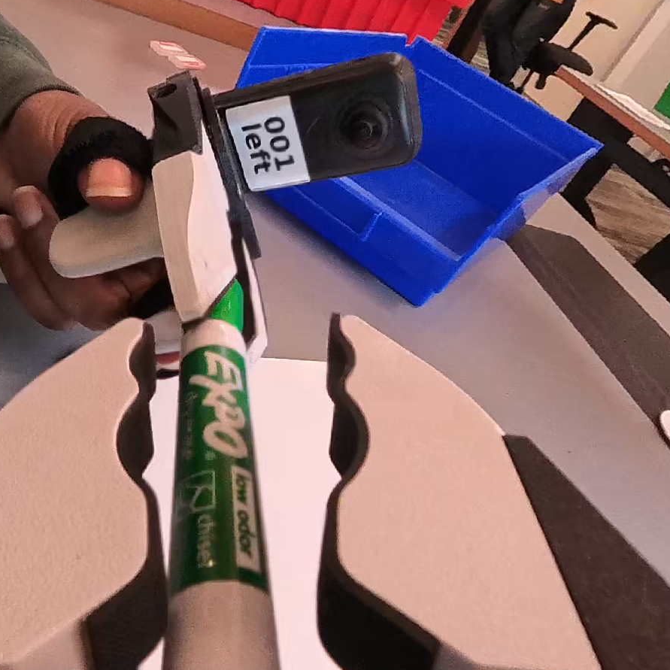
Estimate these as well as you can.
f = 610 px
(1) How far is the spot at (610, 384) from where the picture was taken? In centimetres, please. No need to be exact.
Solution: around 49 cm
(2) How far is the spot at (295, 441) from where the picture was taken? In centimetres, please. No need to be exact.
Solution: around 29 cm
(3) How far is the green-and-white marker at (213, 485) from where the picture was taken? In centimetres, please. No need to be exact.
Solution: around 11 cm
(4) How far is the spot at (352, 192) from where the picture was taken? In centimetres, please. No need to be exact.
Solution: around 42 cm
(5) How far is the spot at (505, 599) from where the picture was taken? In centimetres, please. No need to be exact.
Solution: around 7 cm
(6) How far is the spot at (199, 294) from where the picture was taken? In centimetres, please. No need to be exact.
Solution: around 15 cm
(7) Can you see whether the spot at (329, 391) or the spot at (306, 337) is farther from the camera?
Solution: the spot at (306, 337)
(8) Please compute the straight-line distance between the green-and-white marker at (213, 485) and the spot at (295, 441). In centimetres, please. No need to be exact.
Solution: around 19 cm
